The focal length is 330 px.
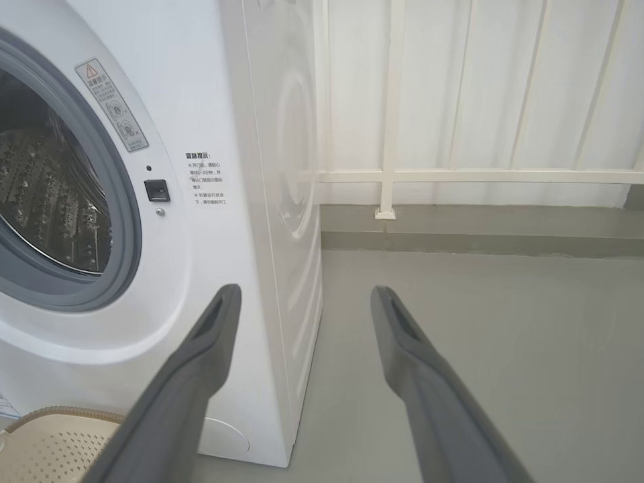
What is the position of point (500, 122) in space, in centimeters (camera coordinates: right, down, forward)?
(52.6, -35.3, 101.1)

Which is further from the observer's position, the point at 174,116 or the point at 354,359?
the point at 354,359

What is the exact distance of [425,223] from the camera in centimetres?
110.5

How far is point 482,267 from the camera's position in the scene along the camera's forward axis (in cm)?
97.5

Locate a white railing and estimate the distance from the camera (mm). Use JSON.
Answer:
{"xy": [504, 176], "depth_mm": 1040}

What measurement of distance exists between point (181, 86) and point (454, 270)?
902 millimetres

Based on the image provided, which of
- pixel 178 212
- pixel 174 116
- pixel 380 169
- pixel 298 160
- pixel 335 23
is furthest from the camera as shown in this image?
pixel 380 169

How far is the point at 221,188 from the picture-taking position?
275mm

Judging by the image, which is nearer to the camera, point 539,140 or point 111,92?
point 111,92

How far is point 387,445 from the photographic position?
53.2 centimetres

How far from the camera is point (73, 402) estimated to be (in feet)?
1.56

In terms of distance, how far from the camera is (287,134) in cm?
39.9

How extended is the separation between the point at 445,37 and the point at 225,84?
914mm

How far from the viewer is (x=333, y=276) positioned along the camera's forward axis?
0.96m

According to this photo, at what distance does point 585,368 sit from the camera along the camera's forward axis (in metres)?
0.66

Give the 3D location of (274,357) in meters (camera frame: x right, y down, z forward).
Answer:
(-0.055, 0.133, 0.378)

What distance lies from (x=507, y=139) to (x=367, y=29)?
0.53 meters

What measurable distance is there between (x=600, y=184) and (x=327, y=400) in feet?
3.72
